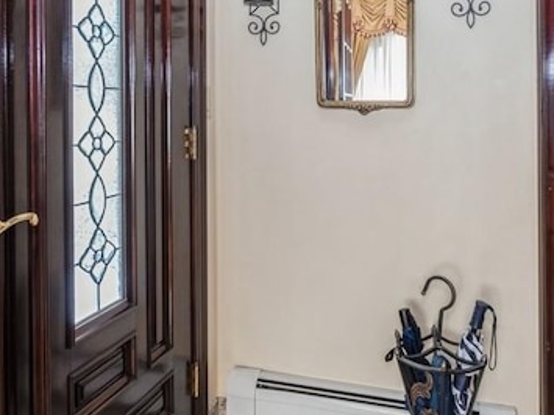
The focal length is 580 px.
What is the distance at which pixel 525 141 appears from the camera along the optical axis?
1.91 meters

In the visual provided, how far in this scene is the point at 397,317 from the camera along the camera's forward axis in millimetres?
2130

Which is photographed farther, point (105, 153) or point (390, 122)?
point (390, 122)

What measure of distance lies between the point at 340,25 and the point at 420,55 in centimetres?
30

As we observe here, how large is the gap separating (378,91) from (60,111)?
43.4 inches

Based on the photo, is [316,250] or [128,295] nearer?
[128,295]

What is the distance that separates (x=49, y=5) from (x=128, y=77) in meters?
0.37

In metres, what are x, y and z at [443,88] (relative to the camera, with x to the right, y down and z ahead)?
(0.58, -0.41, 1.97)

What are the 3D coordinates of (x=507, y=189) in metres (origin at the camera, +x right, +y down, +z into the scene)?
(0.78, -0.06, 1.95)

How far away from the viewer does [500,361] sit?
79.6 inches

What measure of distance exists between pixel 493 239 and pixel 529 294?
212 millimetres

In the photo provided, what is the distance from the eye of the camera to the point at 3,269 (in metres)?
1.30

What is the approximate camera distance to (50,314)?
56.6 inches

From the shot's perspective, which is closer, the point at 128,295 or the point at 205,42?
the point at 128,295

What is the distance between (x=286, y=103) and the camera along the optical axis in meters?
2.16

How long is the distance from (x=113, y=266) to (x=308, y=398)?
906 millimetres

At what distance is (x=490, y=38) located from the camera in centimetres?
190

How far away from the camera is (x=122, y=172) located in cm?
171

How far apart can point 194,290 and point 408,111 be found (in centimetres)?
99

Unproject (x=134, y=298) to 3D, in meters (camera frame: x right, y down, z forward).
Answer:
(-0.43, 0.27, 1.79)

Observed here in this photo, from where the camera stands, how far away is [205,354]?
2.21 meters
